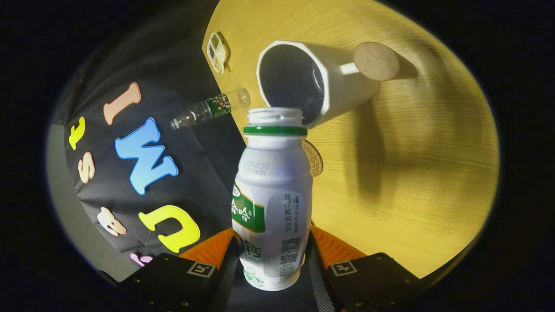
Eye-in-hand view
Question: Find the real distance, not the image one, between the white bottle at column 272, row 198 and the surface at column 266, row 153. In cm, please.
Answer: roughly 2.8 cm

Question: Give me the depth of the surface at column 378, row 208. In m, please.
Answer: roughly 0.201 m

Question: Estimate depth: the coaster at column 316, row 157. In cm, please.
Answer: roughly 27.5 cm

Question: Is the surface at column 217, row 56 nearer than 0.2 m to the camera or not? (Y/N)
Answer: N

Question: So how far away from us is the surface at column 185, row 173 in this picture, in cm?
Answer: roughly 62.3 cm

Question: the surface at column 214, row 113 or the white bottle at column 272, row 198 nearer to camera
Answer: the white bottle at column 272, row 198

